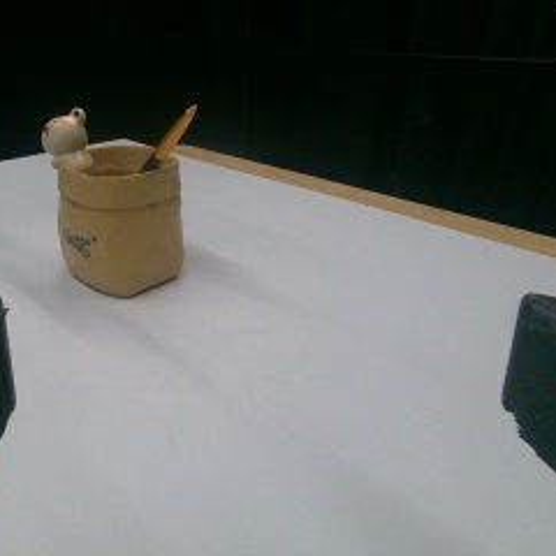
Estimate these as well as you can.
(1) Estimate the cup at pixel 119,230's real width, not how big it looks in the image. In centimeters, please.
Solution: Approximately 7.5 centimeters.
